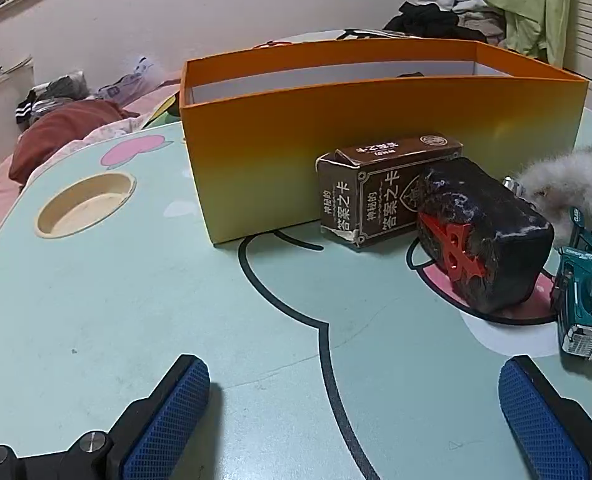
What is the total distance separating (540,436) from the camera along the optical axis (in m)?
0.072

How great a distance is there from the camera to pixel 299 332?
0.132 m

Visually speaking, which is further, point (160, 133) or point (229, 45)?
point (229, 45)

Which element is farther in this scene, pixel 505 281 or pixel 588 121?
pixel 588 121

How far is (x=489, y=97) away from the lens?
16.4 centimetres

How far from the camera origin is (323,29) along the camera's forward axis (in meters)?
1.234

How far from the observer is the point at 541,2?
0.789 meters

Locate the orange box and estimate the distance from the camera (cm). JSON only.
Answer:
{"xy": [379, 131], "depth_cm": 16.3}

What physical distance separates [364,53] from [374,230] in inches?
6.36

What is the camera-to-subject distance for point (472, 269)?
12.5cm

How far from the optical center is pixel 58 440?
0.101m

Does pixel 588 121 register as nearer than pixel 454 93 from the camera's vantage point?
No

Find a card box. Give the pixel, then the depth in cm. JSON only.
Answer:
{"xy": [386, 193], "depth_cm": 15.2}

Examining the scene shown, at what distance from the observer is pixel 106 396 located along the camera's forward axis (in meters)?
0.116

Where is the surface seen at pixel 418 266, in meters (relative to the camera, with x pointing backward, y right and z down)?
(-0.152, 0.050, 0.011)

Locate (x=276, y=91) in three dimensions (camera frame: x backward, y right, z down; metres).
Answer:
(-0.143, -0.009, -0.058)

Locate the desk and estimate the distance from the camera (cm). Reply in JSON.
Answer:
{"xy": [135, 324], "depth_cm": 14.2}

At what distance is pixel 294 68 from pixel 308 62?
0.42 inches

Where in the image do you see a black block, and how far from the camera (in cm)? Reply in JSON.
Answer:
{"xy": [486, 243], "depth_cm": 11.5}

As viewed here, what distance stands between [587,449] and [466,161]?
0.407 feet
